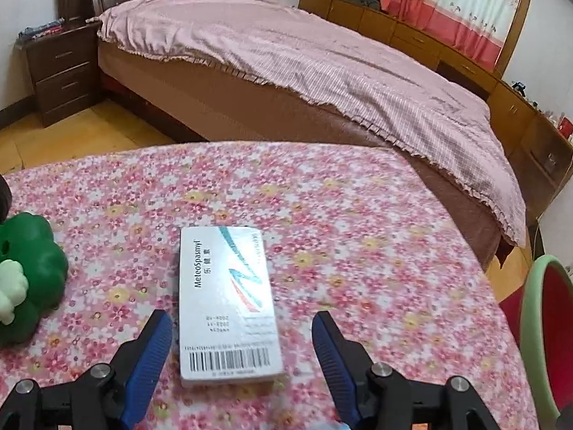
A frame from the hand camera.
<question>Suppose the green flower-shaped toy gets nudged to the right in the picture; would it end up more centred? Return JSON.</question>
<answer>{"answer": "yes"}</answer>
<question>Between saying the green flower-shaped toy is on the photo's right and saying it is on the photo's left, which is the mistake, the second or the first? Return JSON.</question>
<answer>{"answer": "the first"}</answer>
